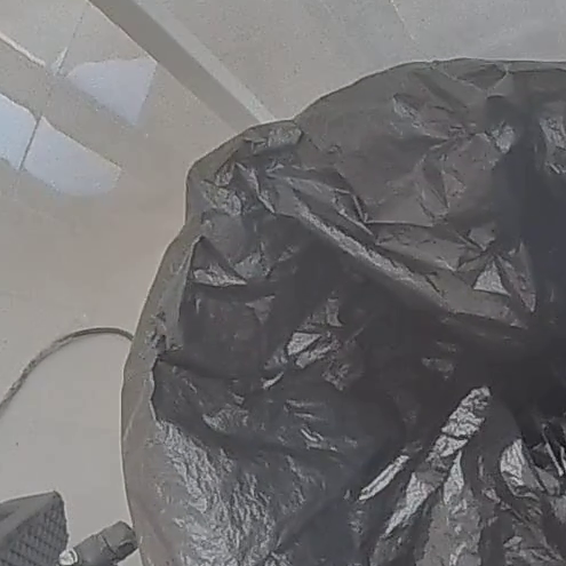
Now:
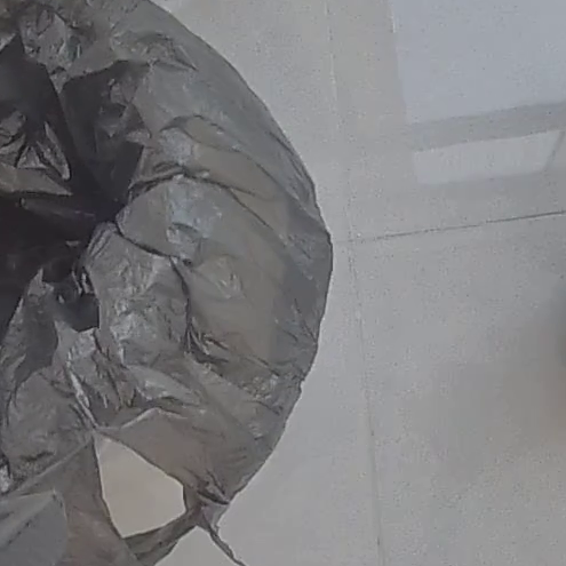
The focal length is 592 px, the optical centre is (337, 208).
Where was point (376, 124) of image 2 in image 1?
out of view
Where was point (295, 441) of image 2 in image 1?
out of view
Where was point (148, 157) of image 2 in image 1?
out of view
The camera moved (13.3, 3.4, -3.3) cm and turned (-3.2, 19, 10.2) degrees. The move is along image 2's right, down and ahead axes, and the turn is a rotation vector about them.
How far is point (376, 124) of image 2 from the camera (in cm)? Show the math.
Match in image 1: out of view, so can't triangulate
Depth: about 44.9 cm
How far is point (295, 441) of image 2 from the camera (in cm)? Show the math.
Match in image 1: out of view, so can't triangulate
Depth: about 39.3 cm
